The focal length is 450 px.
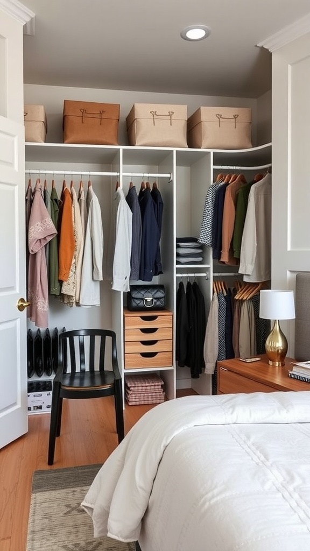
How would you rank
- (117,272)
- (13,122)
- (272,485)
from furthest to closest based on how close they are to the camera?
1. (117,272)
2. (13,122)
3. (272,485)

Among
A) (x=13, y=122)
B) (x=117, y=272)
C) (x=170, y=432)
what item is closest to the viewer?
(x=170, y=432)

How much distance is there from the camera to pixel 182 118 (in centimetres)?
354

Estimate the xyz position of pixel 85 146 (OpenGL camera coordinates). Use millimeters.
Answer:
(-523, 979, -3416)

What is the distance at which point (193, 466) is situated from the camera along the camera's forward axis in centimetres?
115

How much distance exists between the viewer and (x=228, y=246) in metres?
3.51

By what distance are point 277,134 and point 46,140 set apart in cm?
194

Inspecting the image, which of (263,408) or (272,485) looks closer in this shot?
(272,485)

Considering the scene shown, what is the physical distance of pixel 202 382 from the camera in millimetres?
3867

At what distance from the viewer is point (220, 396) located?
165 centimetres

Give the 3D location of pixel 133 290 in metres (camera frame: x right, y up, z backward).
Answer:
(-0.17, -0.12, -3.65)

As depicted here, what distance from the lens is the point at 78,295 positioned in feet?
11.2

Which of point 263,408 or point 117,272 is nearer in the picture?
point 263,408

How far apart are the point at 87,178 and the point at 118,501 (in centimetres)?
308

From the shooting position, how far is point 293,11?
2734 mm

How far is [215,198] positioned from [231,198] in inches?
5.2

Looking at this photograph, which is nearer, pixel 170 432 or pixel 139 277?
pixel 170 432

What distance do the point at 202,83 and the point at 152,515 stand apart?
348 cm

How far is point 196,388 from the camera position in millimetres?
4059

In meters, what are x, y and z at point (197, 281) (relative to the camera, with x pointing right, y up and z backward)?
(0.37, -0.05, -3.94)

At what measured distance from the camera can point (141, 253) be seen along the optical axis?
11.7 feet

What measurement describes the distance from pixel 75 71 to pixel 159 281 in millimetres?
1885

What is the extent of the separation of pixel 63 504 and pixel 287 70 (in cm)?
289
